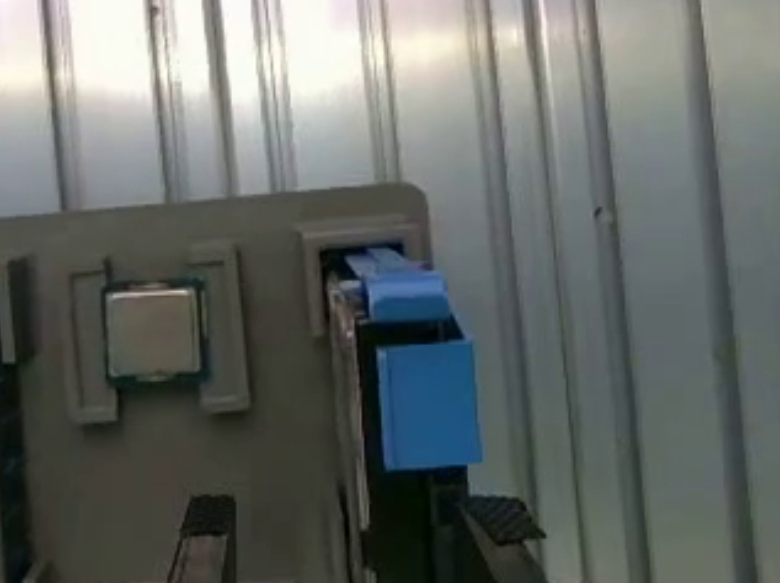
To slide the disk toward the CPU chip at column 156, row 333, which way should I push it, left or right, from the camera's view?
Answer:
left
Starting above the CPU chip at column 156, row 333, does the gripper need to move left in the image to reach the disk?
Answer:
no
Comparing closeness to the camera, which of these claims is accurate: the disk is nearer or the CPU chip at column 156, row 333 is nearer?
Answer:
the disk is nearer
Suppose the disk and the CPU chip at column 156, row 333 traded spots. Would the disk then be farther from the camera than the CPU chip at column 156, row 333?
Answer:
yes
